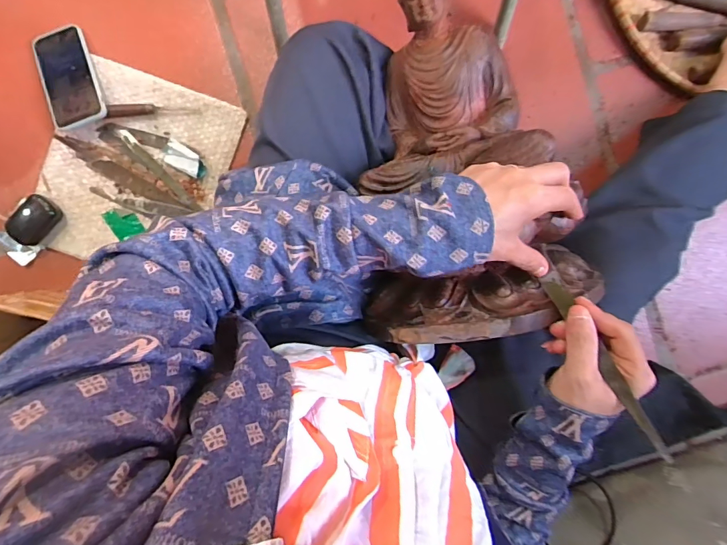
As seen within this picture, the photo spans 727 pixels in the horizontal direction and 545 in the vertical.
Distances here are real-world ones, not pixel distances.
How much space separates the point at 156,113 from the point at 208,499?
64.9cm

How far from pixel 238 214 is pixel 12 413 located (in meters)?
0.179

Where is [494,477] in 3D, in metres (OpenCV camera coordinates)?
(0.124, 0.194, 0.406)

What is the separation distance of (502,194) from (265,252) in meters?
0.177

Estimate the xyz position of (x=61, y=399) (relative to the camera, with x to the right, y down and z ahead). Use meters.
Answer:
(-0.128, 0.054, 0.181)

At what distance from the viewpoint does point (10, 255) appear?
673 millimetres

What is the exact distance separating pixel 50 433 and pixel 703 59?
82.5cm

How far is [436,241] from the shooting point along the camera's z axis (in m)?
0.311

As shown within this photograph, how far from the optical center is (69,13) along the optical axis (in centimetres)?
66.3

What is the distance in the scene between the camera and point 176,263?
0.290m

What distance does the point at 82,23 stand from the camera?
0.665 m

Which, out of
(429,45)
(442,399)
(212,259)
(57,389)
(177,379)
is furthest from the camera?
(429,45)

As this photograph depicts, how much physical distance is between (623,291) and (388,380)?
0.312 meters

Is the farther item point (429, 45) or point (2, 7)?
point (2, 7)

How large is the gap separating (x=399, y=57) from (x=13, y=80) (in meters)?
0.617

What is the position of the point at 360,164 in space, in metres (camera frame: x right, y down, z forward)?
(-0.003, -0.122, 0.484)

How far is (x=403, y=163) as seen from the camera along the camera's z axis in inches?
17.51

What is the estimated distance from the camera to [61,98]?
25.18 inches

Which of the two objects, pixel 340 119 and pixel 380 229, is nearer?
pixel 380 229

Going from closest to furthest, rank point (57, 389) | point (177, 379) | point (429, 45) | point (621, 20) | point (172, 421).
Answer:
point (57, 389)
point (172, 421)
point (177, 379)
point (429, 45)
point (621, 20)

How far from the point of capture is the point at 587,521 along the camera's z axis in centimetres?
61.5

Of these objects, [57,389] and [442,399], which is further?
[442,399]

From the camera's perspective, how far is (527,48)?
66.8 cm
